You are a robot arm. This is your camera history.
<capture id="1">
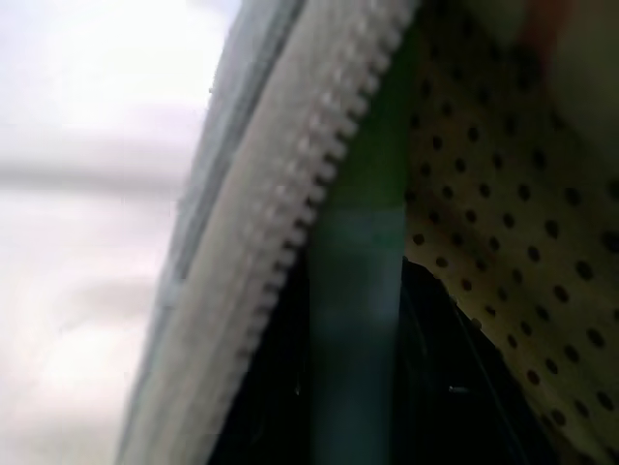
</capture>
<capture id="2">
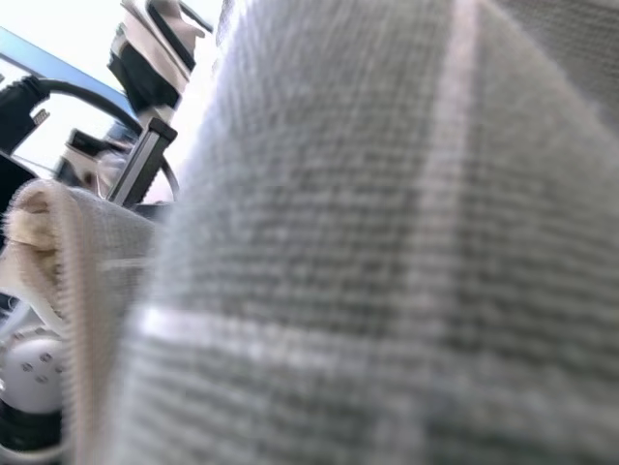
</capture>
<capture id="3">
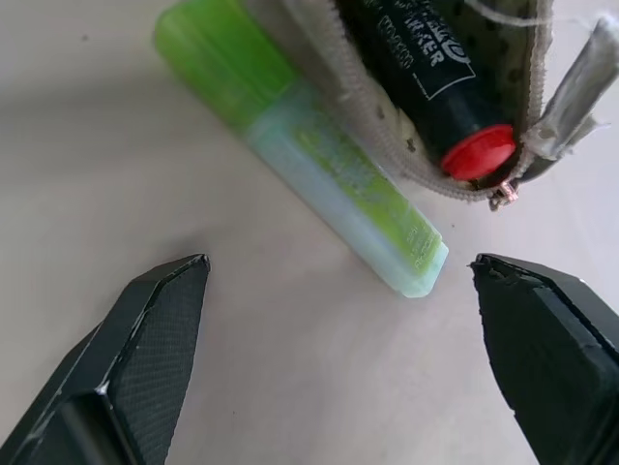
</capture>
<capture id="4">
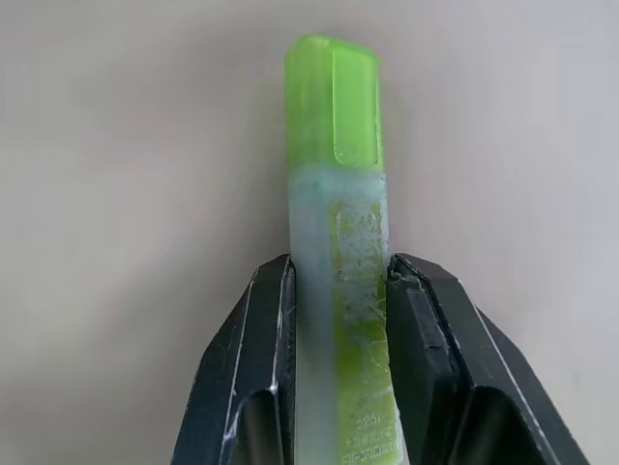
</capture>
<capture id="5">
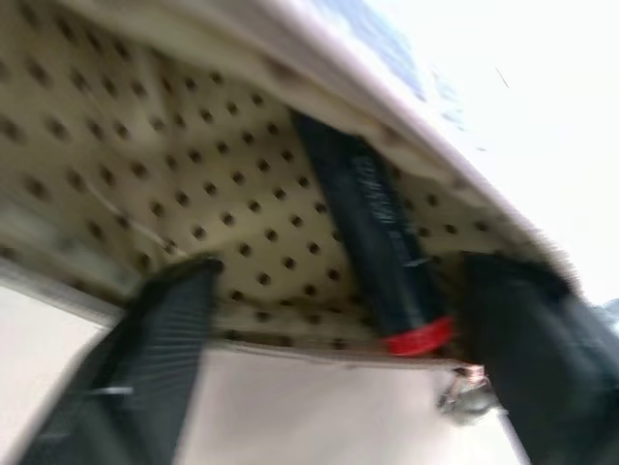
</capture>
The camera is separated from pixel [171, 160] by eleven centimetres.
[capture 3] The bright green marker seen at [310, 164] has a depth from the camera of twelve centimetres.
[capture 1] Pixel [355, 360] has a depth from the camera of seven centimetres.
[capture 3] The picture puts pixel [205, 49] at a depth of ten centimetres.
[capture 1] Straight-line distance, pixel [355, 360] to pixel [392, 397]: one centimetre.
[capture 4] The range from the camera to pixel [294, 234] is nine centimetres.
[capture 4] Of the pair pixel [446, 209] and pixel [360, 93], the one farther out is pixel [446, 209].
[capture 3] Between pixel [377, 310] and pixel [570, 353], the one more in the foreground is pixel [570, 353].
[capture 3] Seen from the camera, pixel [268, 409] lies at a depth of ten centimetres.
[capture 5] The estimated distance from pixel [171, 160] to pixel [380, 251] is six centimetres.
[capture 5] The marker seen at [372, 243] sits nine centimetres from the camera.
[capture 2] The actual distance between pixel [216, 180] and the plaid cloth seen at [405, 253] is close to three centimetres.
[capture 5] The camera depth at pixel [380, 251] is nine centimetres.
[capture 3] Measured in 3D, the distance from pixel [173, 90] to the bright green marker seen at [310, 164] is four centimetres.
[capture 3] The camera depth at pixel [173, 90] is eleven centimetres.
